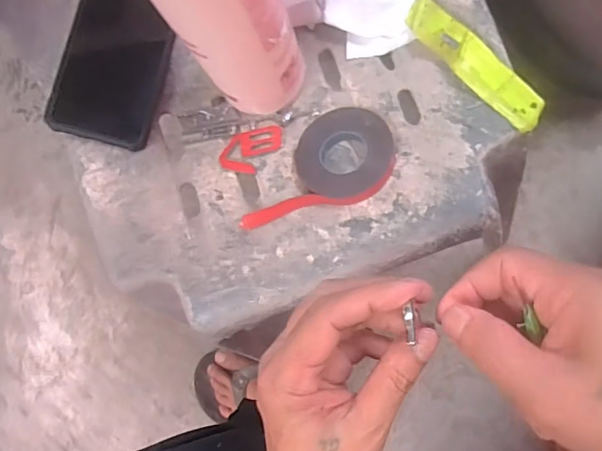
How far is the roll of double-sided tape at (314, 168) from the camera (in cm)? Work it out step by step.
Edges: (243, 217), (388, 181)
Actual span ~ 12.5 cm
Apparent span = sqrt((388 - 243)**2 + (217 - 181)**2) = 149 px
Focal length ~ 510 px
Depth = focal length * actual span / apparent span = 510 * 12.5 / 149 = 42.8 cm
